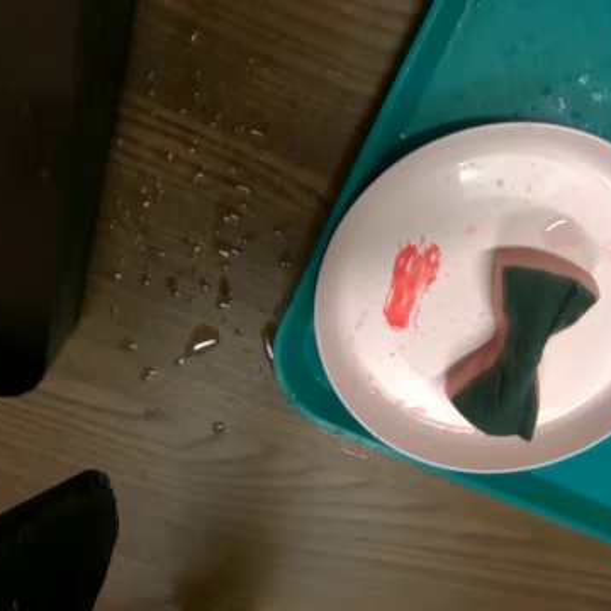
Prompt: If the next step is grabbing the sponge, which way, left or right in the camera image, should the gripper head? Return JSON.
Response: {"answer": "right"}

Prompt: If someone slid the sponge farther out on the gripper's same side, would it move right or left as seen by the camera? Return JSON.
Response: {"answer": "right"}

